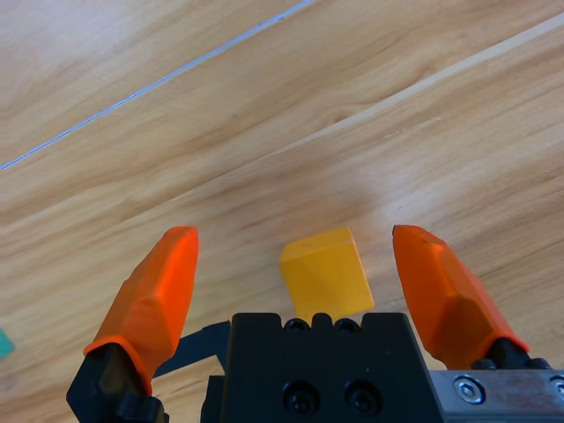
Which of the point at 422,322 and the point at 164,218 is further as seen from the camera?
the point at 164,218

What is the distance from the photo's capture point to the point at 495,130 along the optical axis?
0.192 meters

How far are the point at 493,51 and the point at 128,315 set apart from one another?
0.214m

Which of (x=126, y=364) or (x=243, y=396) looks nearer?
(x=243, y=396)

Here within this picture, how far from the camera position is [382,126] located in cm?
19.7

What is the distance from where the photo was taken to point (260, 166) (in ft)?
0.682

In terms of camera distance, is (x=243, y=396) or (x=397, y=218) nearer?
(x=243, y=396)

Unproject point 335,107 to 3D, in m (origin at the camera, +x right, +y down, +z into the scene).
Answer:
(0.031, -0.064, 0.197)

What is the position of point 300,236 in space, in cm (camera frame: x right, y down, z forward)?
(1.2, 1.1, 21.4)

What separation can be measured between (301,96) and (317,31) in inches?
1.40

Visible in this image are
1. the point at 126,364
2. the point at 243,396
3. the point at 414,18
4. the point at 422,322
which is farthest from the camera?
the point at 414,18

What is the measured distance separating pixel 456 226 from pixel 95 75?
0.234 metres

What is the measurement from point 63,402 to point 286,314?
7.25 inches

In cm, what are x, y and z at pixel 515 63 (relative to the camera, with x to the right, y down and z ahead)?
(12.6, -8.4, 18.4)

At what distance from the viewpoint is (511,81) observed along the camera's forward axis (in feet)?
0.611

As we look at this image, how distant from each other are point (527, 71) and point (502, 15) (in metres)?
0.033

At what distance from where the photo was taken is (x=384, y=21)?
18.6cm

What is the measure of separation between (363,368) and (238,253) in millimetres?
156

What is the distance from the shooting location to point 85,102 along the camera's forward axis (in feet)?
0.691

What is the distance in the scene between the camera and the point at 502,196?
0.649 ft

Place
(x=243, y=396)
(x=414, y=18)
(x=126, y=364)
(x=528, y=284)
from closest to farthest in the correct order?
(x=243, y=396) < (x=126, y=364) < (x=414, y=18) < (x=528, y=284)

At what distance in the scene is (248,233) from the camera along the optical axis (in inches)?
8.52

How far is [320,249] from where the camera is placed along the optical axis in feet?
0.568
